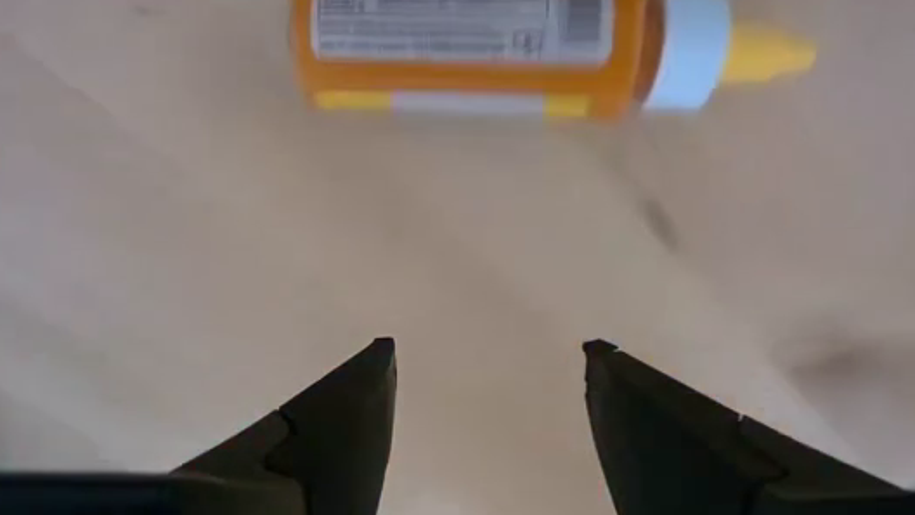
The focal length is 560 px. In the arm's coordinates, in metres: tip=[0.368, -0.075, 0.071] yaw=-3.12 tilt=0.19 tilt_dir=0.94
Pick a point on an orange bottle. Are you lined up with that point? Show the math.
Orange bottle: at (473, 37)
Where the gripper would land: (497, 212)
Error right in the picture ≈ -0.007 m
Error up in the picture ≈ 0.055 m
Picture right, in the arm's axes = (cos(yaw), sin(yaw)) = (cos(-3.12), sin(-3.12)) = (-1.000, -0.022)
Picture up, in the arm's axes = (-sin(yaw), cos(yaw)) = (0.022, -1.000)
Move = error right · picture right + error up · picture up = -0.007 · (-1.000, -0.022) + 0.055 · (0.022, -1.000) = (0.008, -0.055) m
Target = tip + move = (0.368, -0.075) + (0.008, -0.055) = (0.376, -0.130) m
Distance to move = √(0.008² + (-0.055)²) = 0.056 m
Lined up (within 0.02 m)? 0.056 ≥ 0.02, so no
